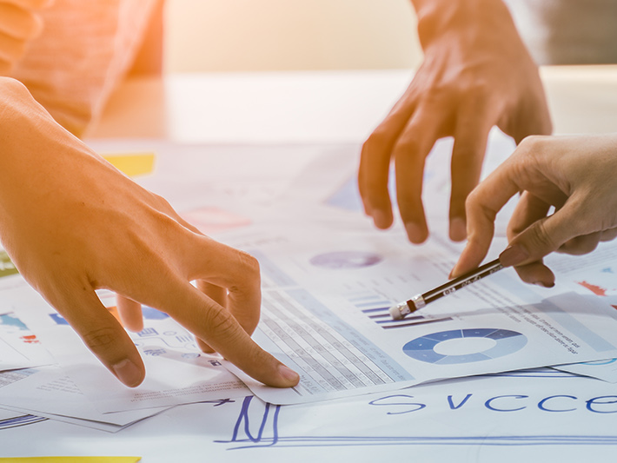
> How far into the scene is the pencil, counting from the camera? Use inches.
25.2
